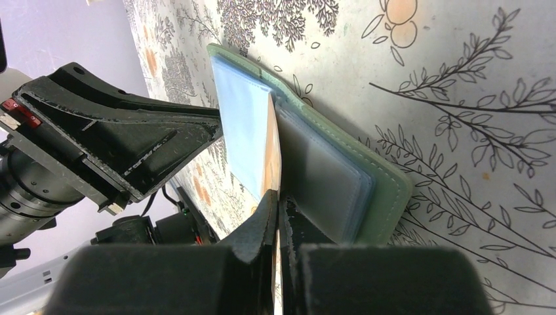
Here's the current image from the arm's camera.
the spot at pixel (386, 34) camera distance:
8.8 cm
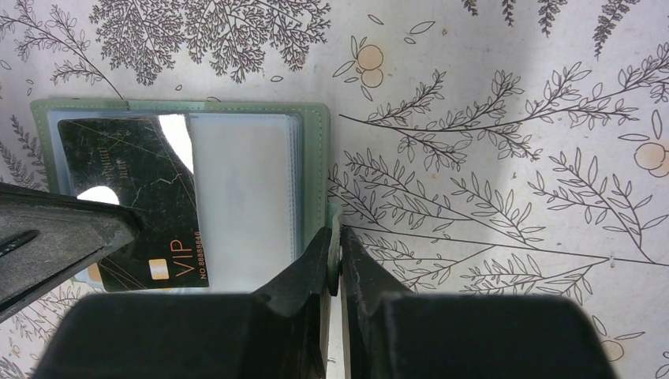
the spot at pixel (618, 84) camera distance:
11.5 cm
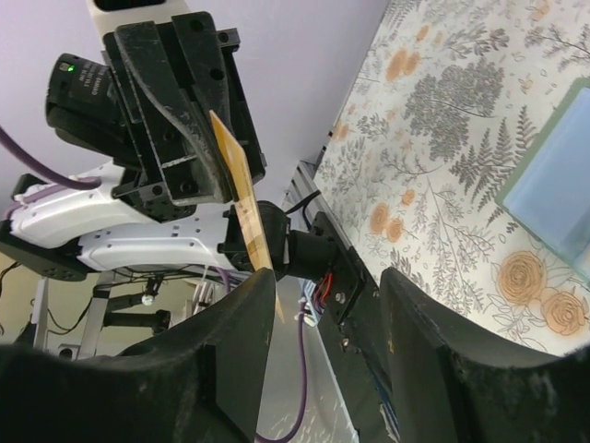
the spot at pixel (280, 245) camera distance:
49.2 cm
